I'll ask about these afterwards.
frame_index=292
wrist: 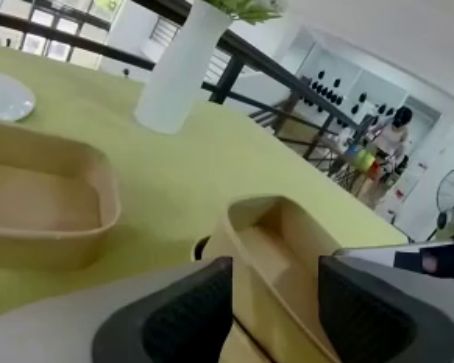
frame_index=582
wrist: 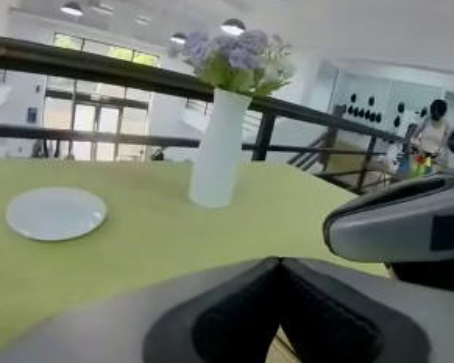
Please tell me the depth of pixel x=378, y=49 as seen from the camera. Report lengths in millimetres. About 2835 millimeters.
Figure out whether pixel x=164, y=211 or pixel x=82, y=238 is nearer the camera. Pixel x=82, y=238.
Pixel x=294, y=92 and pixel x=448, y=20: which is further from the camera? Pixel x=294, y=92.
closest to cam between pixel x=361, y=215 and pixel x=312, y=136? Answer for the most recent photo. Pixel x=361, y=215.
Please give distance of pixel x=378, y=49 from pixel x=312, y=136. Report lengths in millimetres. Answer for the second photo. About 1836 millimeters.
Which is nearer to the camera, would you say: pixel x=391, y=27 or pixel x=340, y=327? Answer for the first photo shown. Pixel x=340, y=327.
